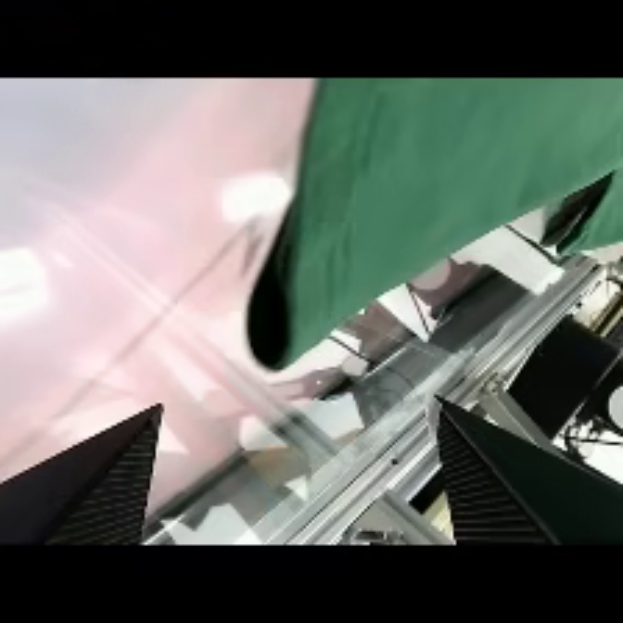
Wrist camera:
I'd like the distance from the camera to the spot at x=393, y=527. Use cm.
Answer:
Its depth is about 46.6 cm.
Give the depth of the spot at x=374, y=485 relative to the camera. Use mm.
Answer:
Estimated at 489 mm.
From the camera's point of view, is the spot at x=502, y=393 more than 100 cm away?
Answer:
No
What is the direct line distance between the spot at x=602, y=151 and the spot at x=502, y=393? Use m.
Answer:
They're about 0.244 m apart.
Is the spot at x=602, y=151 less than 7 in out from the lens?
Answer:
No
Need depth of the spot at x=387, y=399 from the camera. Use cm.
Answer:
51.2 cm, roughly.
